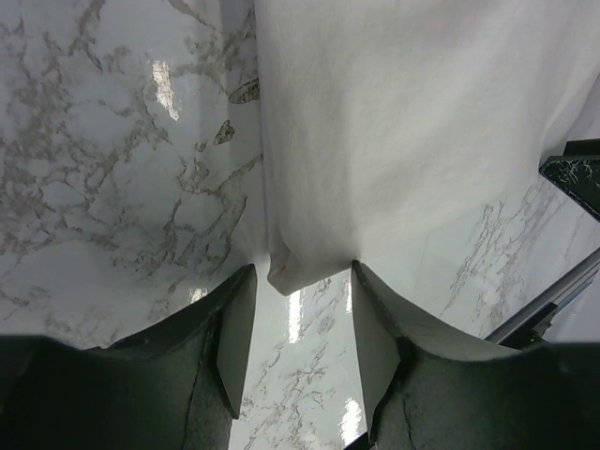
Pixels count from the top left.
<question>Please tell me the depth of the point at (40, 144) as seen from the camera. No need to be exact.</question>
<answer>91mm</answer>
<question>Give me the direct distance from the point at (449, 344) to the point at (510, 217). No need to be exact.</question>
<answer>270mm</answer>
<question>I need to know which of the point at (298, 47) and the point at (510, 217) is farther from the camera.</question>
<answer>the point at (510, 217)</answer>
<question>Is the point at (371, 302) nearer to the camera than the point at (348, 422), or the other way round?</question>
<answer>the point at (371, 302)</answer>
<question>Which has the lower depth value, the point at (449, 344) or the point at (527, 106)?</question>
<answer>the point at (449, 344)</answer>
<question>how far is the point at (40, 144) from the point at (348, 422) in real life
No need to be exact.</question>
<answer>283mm</answer>
<question>How much distance lies between the point at (371, 302) and the point at (527, 106), point to point? No need to be exact.</question>
<answer>195mm</answer>
